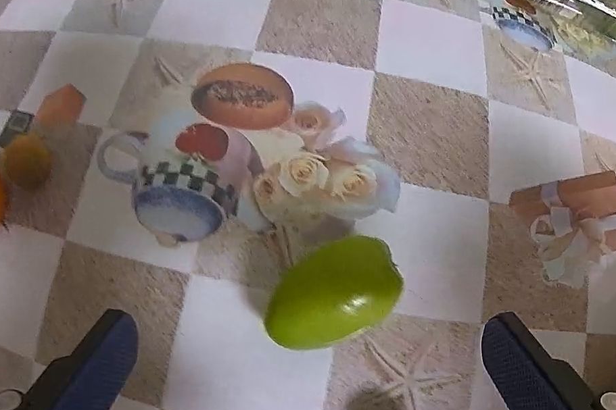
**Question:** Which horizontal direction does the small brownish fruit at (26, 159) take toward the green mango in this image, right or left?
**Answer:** right

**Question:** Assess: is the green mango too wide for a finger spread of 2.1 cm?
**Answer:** yes

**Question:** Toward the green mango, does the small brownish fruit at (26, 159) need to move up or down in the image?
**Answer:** down

